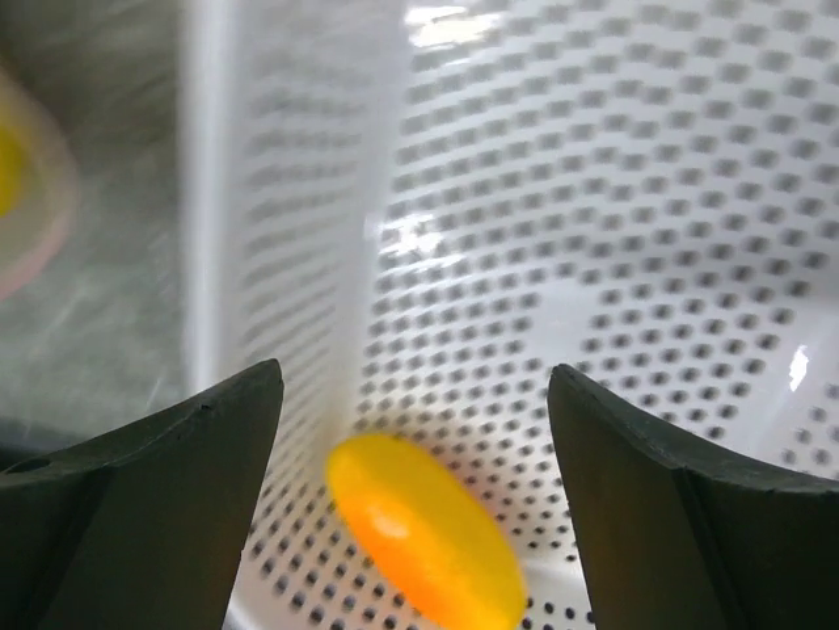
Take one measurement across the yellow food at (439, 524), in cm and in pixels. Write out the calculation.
Physical size ~ 5.5 cm
Edges: (385, 576), (470, 495)
Size in the image = sqrt((470 - 385)**2 + (576 - 495)**2) = 117 px
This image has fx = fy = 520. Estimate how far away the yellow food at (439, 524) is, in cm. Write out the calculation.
Distance from the camera = focal length * physical size / size in the image = 520 * 5.5 / 117 = 24.4 cm
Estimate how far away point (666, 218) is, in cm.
19.8
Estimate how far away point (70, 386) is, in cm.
33.0
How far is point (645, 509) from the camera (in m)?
0.08
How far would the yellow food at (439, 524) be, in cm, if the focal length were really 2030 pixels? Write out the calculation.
Distance from the camera = focal length * physical size / size in the image = 2030 * 5.5 / 117 = 95.4 cm
